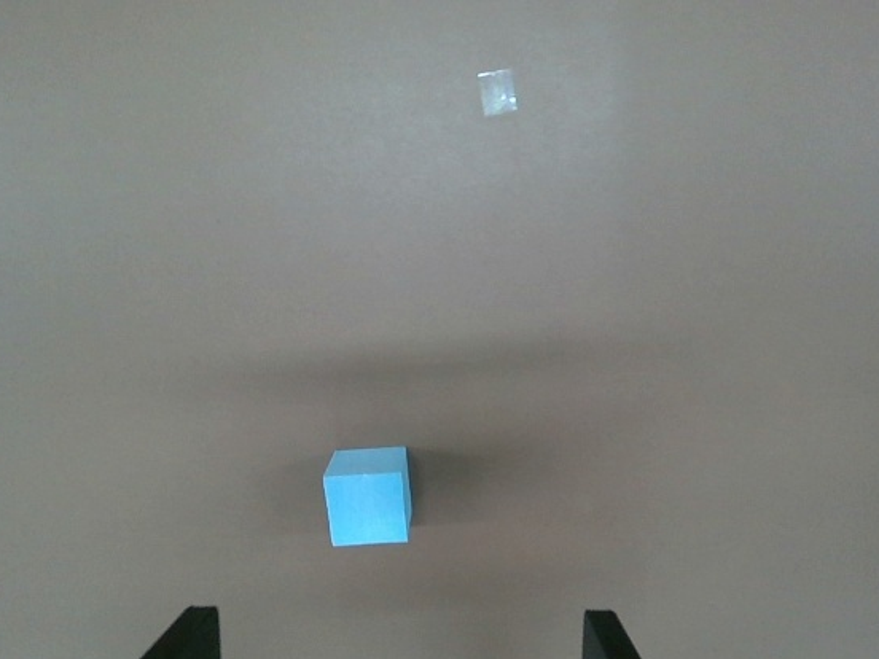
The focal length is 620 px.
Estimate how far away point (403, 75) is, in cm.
44.5
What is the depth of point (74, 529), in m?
0.553
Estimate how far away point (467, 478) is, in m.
0.540
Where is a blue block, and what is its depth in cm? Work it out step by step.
Location: (367, 495)
Endpoints: (364, 450), (370, 545)
Size in pixels = sqrt((370 - 364)^2 + (545 - 450)^2) = 95 px
True size ≈ 7.8 cm
Depth = focal length * true size / size in pixels = 620 * 7.8 / 95 = 50.9 cm
